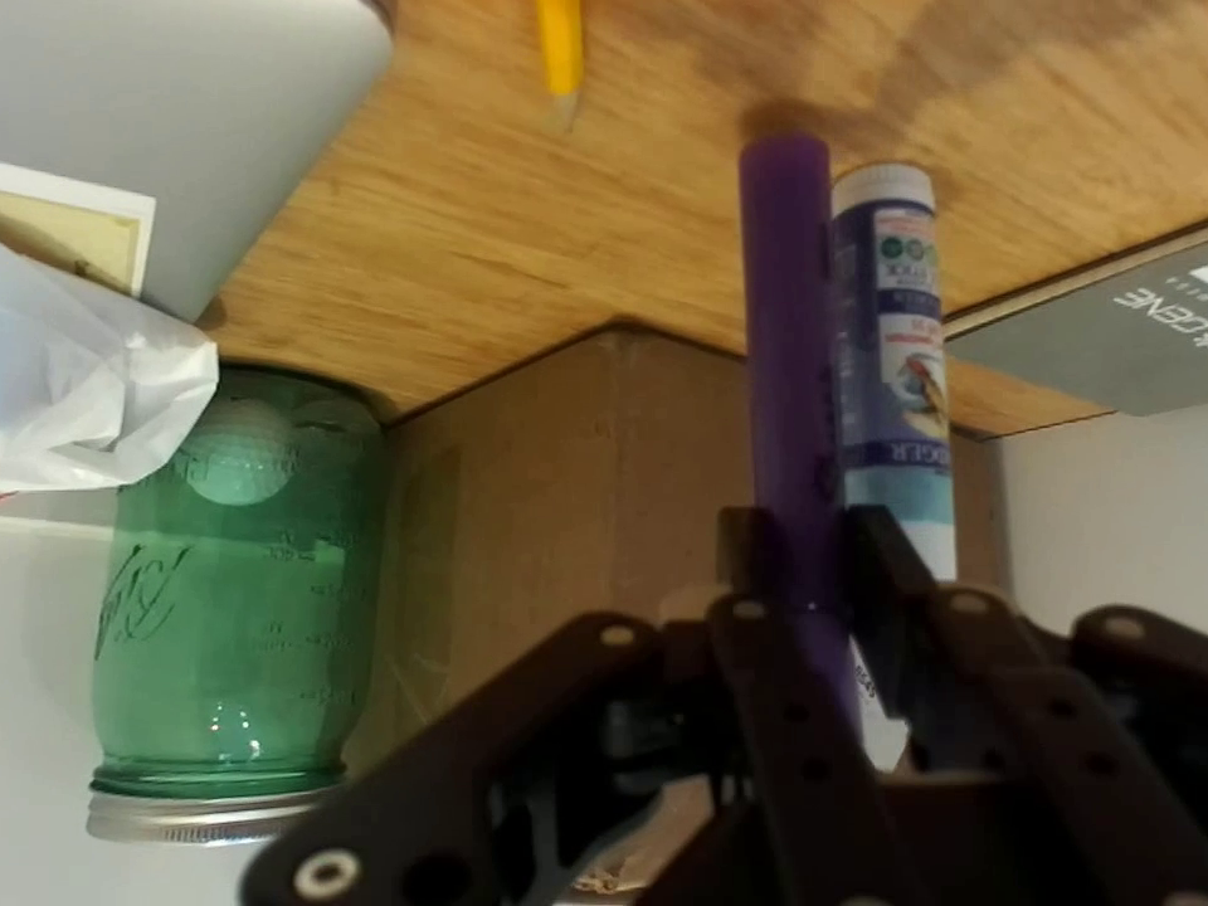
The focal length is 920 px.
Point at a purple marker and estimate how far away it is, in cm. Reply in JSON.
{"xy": [787, 159], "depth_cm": 17.3}
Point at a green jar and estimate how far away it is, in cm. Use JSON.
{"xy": [238, 605], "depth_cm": 32.6}
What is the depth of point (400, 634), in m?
0.36
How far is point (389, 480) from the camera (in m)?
0.39
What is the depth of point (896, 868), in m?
0.07
